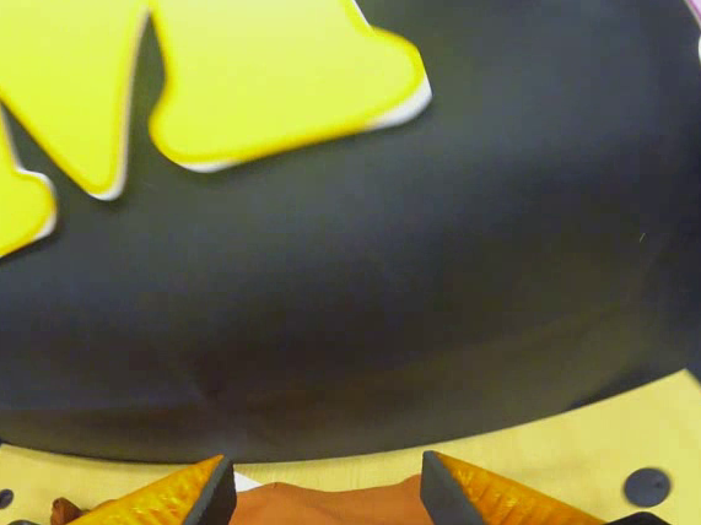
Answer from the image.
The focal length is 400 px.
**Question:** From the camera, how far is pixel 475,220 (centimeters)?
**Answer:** 23.0 cm

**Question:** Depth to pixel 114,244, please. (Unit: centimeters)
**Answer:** 23.6 cm

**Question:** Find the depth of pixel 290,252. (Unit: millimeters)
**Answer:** 239 mm

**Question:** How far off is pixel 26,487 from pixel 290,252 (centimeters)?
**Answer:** 64.7 cm

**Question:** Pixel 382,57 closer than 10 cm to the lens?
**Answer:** nope

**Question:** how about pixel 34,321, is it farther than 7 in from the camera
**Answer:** yep

